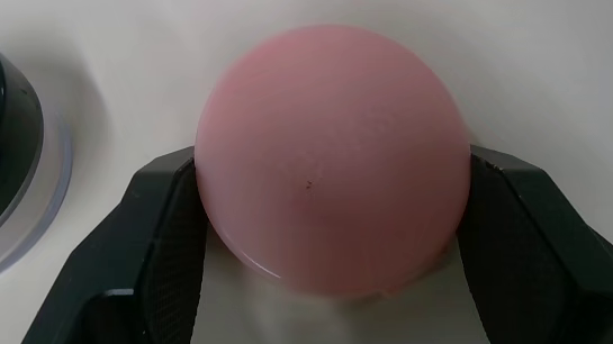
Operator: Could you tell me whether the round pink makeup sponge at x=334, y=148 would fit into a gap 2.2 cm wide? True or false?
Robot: false
